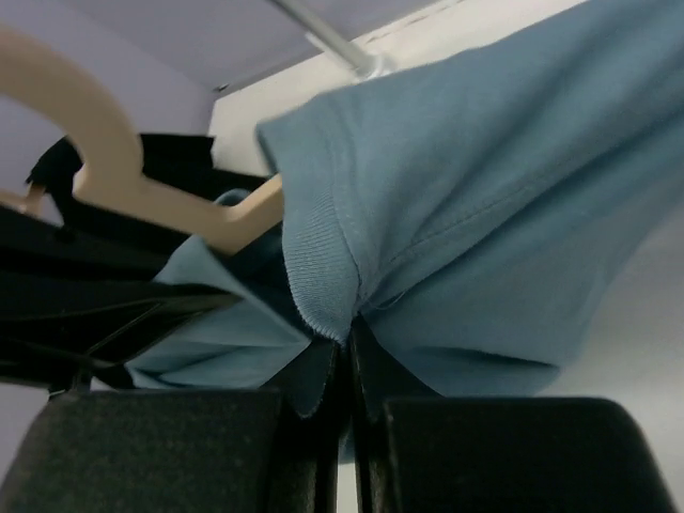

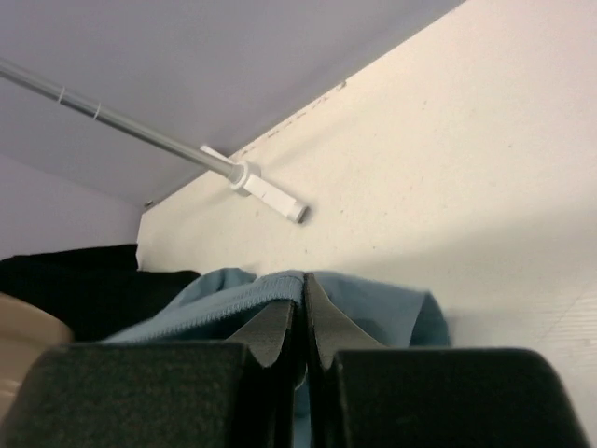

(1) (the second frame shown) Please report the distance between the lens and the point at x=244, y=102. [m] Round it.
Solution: 0.65 m
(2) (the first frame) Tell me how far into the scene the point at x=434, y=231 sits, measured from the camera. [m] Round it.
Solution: 0.16 m
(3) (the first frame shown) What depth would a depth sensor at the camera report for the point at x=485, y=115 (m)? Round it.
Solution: 0.15 m
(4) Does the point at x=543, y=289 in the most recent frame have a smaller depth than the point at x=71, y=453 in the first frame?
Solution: no
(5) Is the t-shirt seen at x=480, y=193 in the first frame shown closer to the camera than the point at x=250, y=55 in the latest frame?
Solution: yes
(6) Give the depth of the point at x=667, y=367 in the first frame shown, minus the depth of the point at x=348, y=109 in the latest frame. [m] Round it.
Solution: -0.21 m
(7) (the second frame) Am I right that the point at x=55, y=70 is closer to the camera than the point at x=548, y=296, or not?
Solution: no
